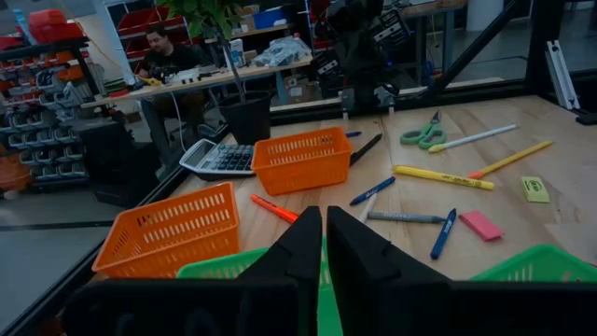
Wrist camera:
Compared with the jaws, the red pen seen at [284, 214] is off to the left.
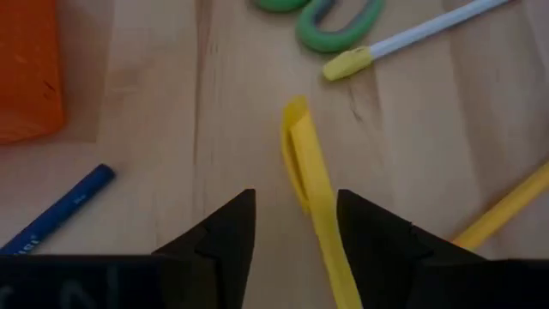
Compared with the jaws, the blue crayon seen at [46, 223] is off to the left.
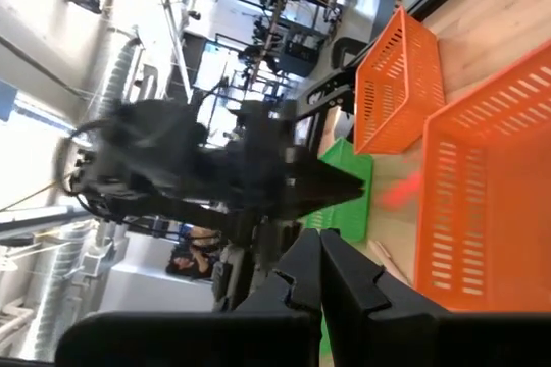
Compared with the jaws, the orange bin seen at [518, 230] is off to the right.
